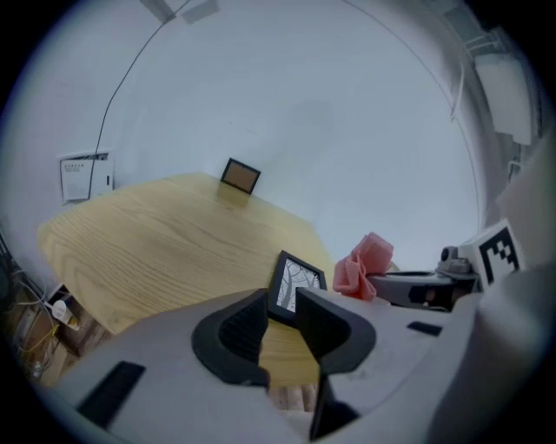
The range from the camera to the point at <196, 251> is 18.4 cm.
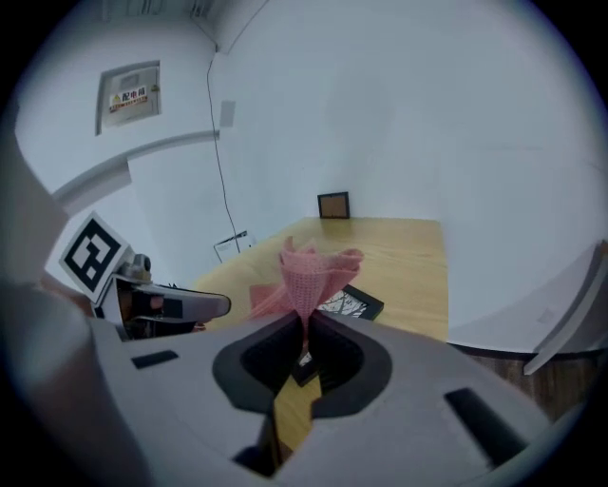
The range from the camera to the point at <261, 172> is 82.6 cm.
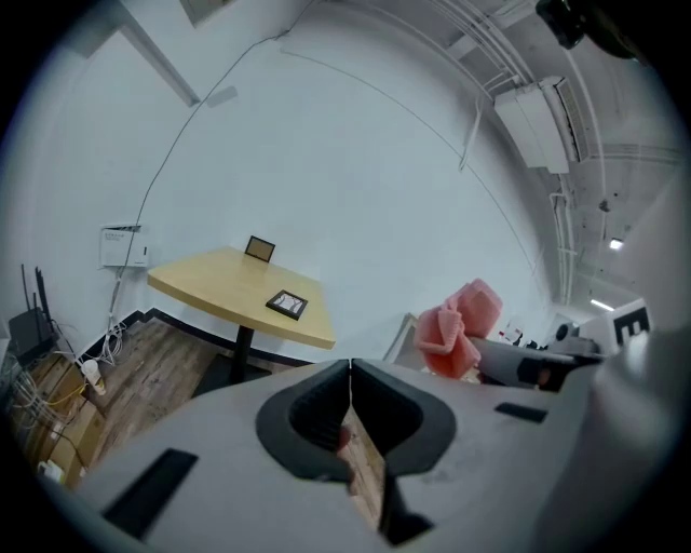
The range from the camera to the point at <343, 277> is 104.4 cm.
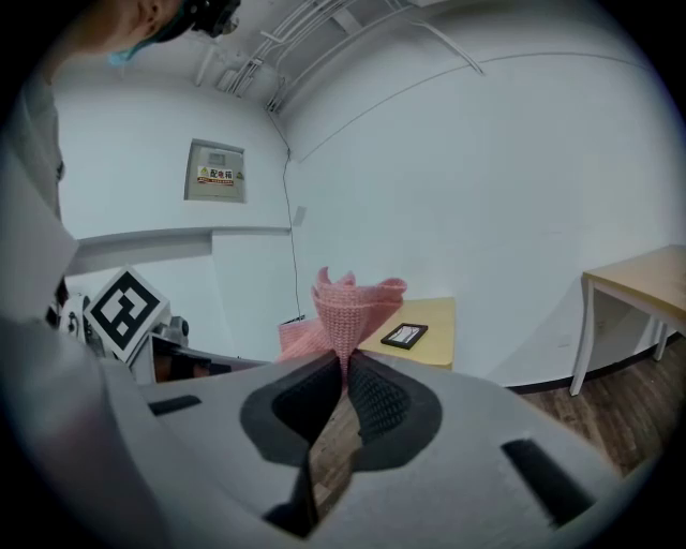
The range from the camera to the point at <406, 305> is 88.1 cm.
